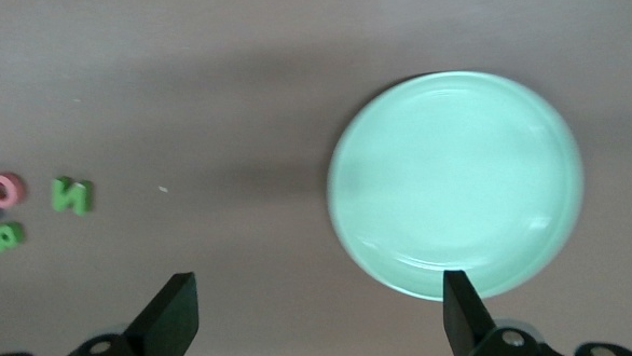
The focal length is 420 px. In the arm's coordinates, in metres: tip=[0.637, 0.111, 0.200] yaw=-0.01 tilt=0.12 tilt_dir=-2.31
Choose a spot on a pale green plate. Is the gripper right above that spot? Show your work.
Pale green plate: at (456, 170)
Where the gripper would land: (350, 154)
Gap right in the image ≈ 0.090 m
Gap up in the image ≈ -0.018 m
Image right, in the arm's axes = (cos(yaw), sin(yaw)) = (cos(-0.01), sin(-0.01)) = (1.000, -0.010)
Image up, in the arm's axes = (-sin(yaw), cos(yaw)) = (0.010, 1.000)
Move = gap right × image right + gap up × image up = 0.090 × (1.000, -0.010) + (-0.018) × (0.010, 1.000) = (0.090, -0.019) m
New position = tip + move = (0.637, 0.111) + (0.090, -0.019) = (0.727, 0.092) m
Distance to move = √(0.090² + (-0.019)²) = 0.092 m
Lined up (within 0.02 m)? 0.092 ≥ 0.02, so no
